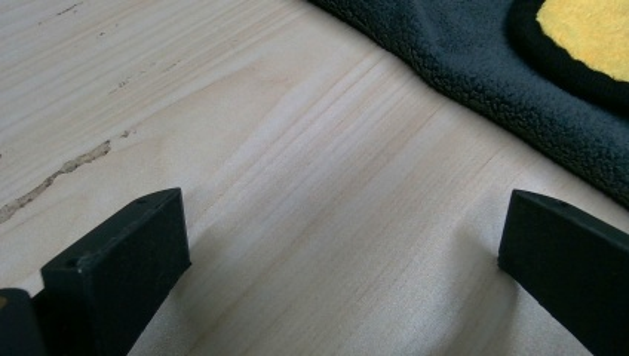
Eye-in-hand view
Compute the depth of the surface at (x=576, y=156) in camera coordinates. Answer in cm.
10.7 cm
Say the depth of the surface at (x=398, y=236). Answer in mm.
100 mm
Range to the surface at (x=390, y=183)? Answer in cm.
10.8 cm
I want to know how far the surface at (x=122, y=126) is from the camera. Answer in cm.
11.8 cm
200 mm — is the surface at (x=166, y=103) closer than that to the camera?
Yes
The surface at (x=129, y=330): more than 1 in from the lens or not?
Yes
